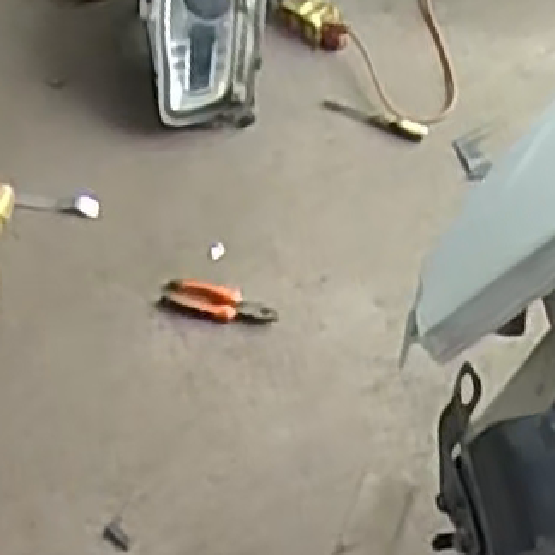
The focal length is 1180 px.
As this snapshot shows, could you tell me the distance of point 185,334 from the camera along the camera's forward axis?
1.57m

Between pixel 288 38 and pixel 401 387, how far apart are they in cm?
63.7

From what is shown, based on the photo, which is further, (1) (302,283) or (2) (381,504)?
(1) (302,283)

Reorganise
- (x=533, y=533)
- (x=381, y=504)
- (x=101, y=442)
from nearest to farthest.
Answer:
(x=533, y=533), (x=381, y=504), (x=101, y=442)

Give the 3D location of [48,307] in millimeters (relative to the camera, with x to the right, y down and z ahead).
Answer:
(-310, 40, 1600)

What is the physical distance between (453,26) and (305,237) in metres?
0.50

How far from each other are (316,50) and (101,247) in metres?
0.49

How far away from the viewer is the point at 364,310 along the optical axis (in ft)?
5.28

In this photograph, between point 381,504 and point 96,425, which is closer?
point 381,504

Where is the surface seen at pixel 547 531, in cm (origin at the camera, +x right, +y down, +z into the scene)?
(11.8, 11.1, 53.6)

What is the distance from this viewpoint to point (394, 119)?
70.08 inches

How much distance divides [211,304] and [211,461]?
216mm

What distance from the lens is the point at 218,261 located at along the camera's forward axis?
5.399 feet

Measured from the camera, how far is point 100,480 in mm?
1483

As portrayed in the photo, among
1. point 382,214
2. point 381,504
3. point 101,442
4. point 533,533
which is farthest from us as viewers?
point 382,214

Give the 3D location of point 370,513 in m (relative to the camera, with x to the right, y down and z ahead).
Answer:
(0.061, 0.155, 0.800)

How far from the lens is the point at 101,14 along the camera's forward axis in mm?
1848

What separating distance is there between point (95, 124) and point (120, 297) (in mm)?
323

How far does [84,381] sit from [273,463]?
0.27 m

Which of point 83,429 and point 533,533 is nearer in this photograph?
point 533,533

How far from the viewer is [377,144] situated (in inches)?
69.96

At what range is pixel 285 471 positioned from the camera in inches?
58.43

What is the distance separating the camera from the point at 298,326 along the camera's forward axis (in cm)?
158.9
